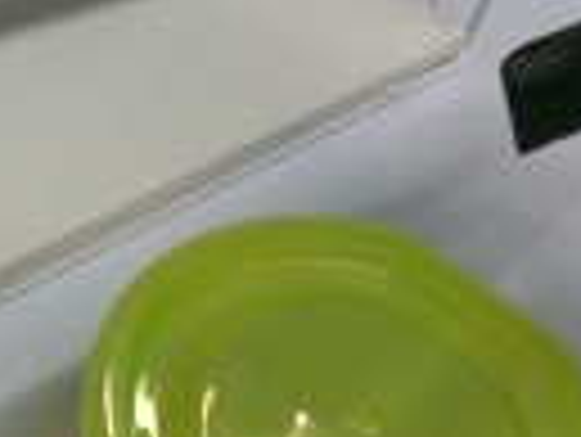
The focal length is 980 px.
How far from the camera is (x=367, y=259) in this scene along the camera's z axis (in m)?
0.214

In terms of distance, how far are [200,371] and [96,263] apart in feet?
0.293

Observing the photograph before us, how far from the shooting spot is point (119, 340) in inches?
6.95

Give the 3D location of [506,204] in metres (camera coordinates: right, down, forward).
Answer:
(0.079, -0.004, 0.356)

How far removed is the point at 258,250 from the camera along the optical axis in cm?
20.7

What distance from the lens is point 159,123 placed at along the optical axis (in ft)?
1.008

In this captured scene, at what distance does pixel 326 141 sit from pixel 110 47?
0.265 feet

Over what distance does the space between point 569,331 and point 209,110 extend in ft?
0.449

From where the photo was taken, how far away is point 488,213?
348 millimetres

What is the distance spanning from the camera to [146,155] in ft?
0.967

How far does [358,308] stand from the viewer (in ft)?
0.695

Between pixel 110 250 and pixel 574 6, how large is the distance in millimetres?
315

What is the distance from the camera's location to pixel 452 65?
0.419m

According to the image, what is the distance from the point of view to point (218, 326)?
200 millimetres

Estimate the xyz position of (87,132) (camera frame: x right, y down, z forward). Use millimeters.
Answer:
(-59, -25, 295)

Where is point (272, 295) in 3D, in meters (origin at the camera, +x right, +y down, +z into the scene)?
(-0.004, 0.017, 0.207)
